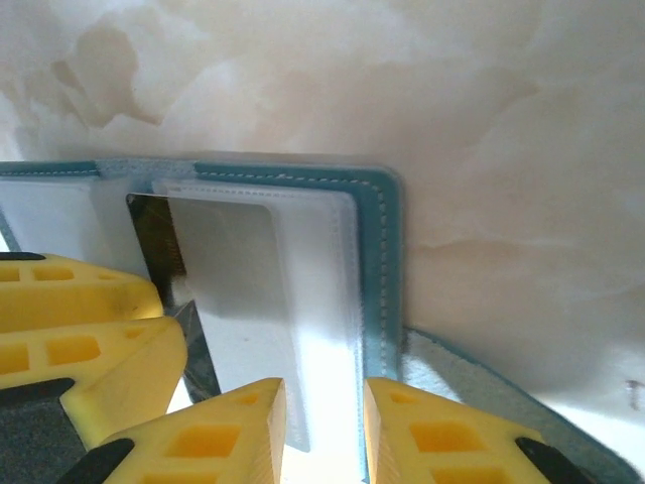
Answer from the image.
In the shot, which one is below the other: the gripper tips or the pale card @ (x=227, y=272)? In the shot, the gripper tips are below the pale card @ (x=227, y=272).
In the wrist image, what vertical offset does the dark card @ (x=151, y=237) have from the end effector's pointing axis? Offset is 2.3cm up.
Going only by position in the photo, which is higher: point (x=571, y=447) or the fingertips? The fingertips are higher in the photo.
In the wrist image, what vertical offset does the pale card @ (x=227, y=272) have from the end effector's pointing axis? Offset is 1.7cm up.
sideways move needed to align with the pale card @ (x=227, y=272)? Best guess: 2.7cm to the left.
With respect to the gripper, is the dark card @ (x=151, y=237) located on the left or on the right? Left, as far as I can tell.
